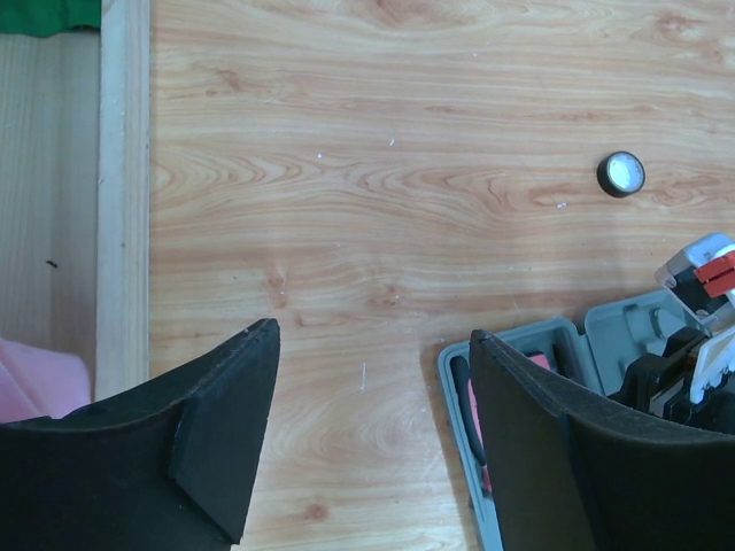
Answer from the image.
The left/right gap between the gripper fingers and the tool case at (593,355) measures 7.0 inches right.
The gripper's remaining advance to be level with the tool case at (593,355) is 4.3 inches.
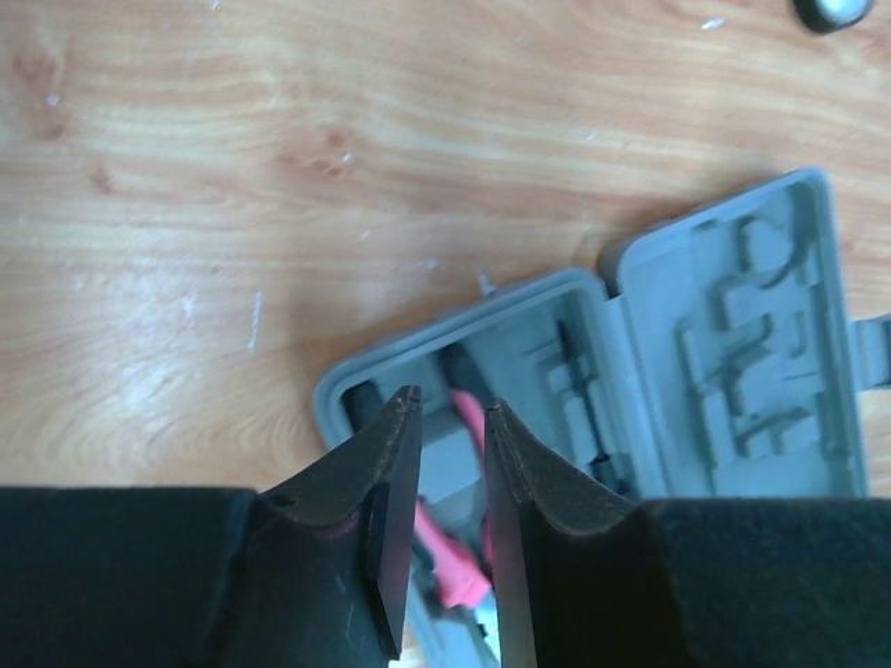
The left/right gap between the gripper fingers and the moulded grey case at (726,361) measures 5.3 inches right.
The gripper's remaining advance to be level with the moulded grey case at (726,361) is 3.3 inches.
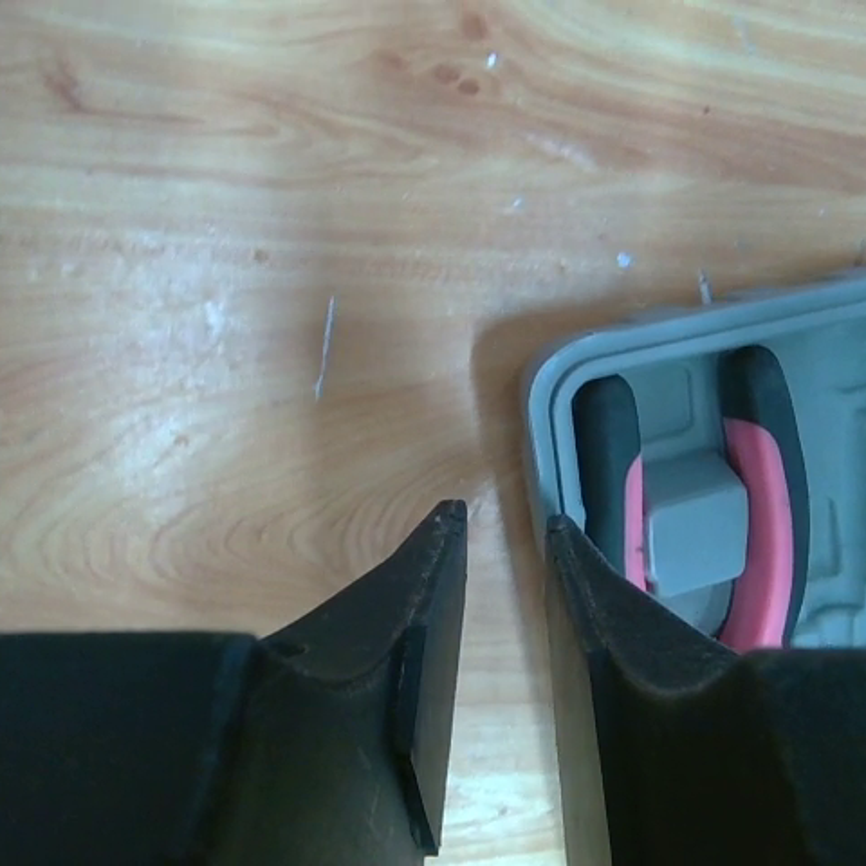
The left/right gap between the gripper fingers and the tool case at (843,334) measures 3.3 inches right.
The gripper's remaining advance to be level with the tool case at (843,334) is 2.1 inches.
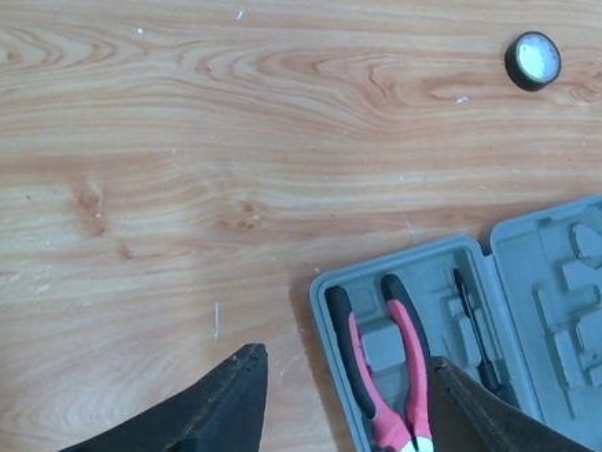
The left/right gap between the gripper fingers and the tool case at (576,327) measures 6.4 inches right.
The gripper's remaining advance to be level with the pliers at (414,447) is 2.5 inches.
